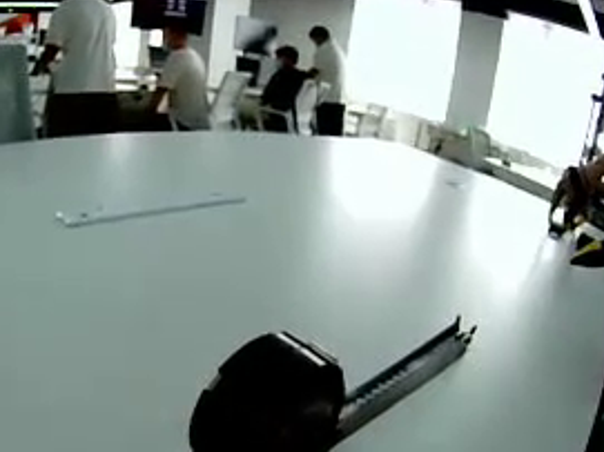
Which one is closer up, the spot at 148,217 or the spot at 556,386? Answer: The spot at 556,386
Could you estimate how far the spot at 50,54 is from the camera? Answer: Roughly 2647 mm
If you measured from the camera, would the spot at 359,321 or the spot at 154,194 be closer? Answer: The spot at 359,321
How far does the spot at 342,18 lie from the point of view of this shot? Answer: Roughly 6280 mm
